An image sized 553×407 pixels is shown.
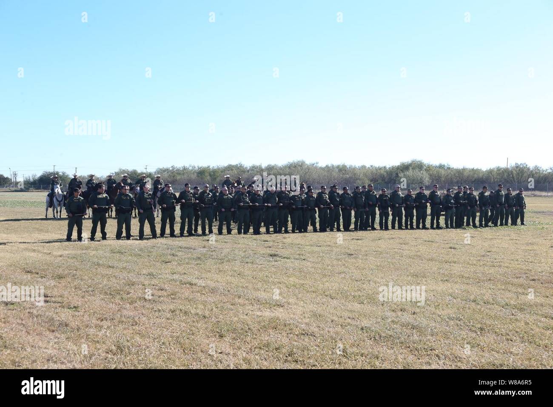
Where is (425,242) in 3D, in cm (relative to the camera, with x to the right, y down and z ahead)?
(487, 127, 1573)

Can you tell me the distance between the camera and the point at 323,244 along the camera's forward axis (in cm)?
1492

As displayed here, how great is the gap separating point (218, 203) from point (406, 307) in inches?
456

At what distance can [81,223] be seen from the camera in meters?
15.0

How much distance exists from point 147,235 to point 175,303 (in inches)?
417

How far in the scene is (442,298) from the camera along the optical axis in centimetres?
793

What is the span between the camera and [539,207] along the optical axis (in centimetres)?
4006

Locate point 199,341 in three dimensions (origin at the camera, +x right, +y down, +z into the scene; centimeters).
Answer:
(-92, 164, 572)

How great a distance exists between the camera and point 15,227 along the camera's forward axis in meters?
19.3

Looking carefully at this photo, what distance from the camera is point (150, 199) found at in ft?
53.6

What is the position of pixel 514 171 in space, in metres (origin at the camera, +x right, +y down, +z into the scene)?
(36.29, -4.89, 73.19)

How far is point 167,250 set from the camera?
12.7 metres

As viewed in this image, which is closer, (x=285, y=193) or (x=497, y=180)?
(x=285, y=193)

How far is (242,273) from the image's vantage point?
9781 millimetres

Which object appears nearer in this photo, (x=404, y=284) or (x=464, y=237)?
(x=404, y=284)

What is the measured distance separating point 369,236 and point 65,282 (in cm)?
1164

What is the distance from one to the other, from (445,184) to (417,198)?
5262 cm

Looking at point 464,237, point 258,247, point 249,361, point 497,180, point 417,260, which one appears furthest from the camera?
point 497,180

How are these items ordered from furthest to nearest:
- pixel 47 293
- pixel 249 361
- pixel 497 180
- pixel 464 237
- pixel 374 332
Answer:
pixel 497 180 → pixel 464 237 → pixel 47 293 → pixel 374 332 → pixel 249 361

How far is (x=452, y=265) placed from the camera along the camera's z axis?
436 inches

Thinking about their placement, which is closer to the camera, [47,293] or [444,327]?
[444,327]

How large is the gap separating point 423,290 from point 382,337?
2869mm

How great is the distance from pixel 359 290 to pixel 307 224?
11379 mm
